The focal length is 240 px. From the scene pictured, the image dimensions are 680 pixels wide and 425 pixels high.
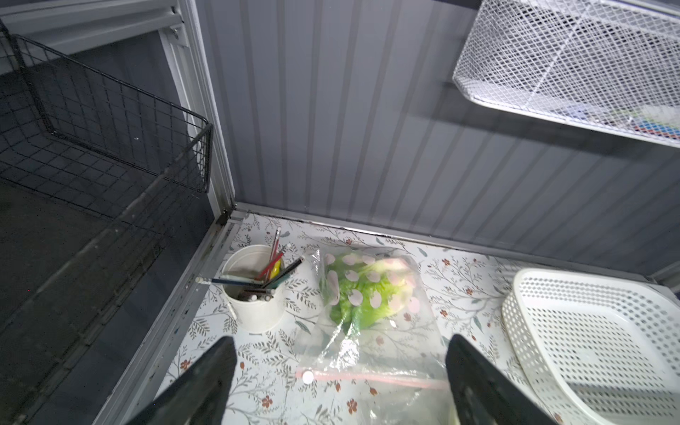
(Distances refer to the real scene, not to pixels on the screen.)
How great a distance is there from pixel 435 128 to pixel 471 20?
0.510 ft

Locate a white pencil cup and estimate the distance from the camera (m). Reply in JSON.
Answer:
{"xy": [253, 305], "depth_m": 0.340}

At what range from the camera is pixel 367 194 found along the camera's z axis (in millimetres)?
572

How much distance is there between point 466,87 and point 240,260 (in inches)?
16.00

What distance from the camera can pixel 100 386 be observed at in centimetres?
34.2

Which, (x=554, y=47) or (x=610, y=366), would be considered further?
(x=610, y=366)

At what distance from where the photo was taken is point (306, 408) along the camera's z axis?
353 mm

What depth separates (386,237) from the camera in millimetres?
595

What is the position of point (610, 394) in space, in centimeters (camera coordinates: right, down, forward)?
(47.6, 30.0, 41.8)

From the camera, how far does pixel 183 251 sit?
1.616 ft

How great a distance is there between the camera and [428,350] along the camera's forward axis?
1.418 feet

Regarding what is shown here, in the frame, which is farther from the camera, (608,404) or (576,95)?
(608,404)

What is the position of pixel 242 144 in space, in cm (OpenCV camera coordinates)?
(-21.1, -13.6, 51.5)

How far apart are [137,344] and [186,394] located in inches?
18.87

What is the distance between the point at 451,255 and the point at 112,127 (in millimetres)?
661

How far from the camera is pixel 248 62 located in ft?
1.337

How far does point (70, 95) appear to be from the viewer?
0.811ft

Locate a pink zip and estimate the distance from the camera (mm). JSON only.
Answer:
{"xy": [368, 377], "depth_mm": 376}

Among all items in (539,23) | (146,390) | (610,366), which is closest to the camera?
(539,23)
